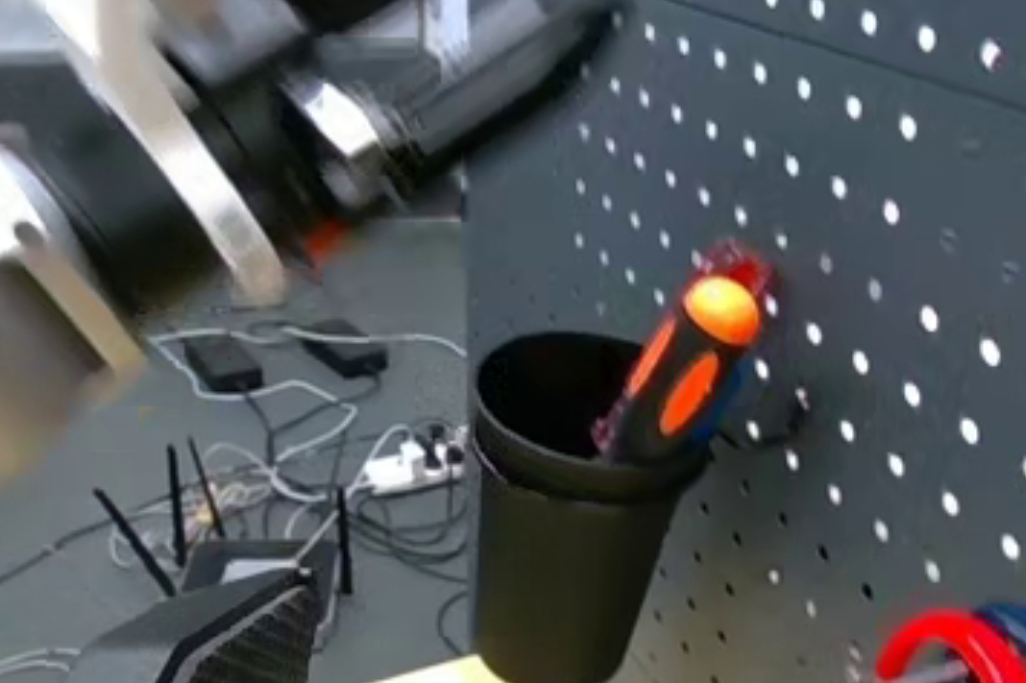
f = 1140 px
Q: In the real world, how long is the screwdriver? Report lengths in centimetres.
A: 6.2
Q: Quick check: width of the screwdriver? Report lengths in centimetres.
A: 2.7
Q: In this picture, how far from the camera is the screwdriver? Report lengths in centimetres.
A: 34.5
